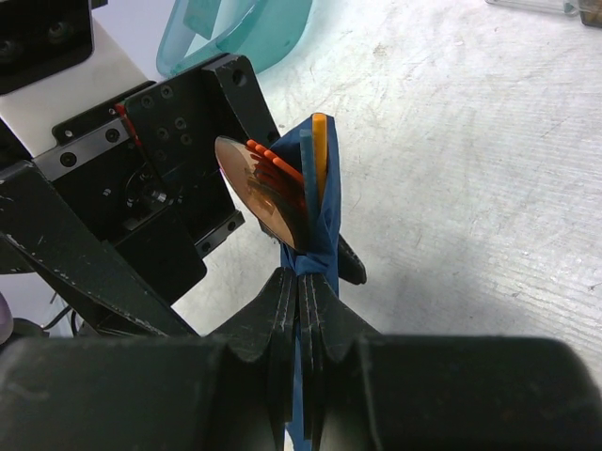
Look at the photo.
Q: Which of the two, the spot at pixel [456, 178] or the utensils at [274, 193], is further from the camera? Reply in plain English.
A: When the spot at pixel [456, 178] and the utensils at [274, 193] are compared by camera distance, the farther is the spot at pixel [456, 178].
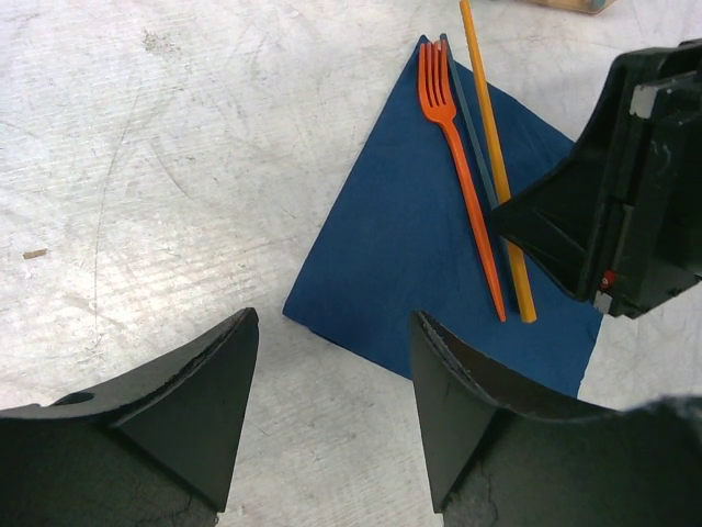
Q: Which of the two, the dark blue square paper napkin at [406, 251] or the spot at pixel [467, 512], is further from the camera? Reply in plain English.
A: When the dark blue square paper napkin at [406, 251] and the spot at pixel [467, 512] are compared by camera distance, the farther is the dark blue square paper napkin at [406, 251].
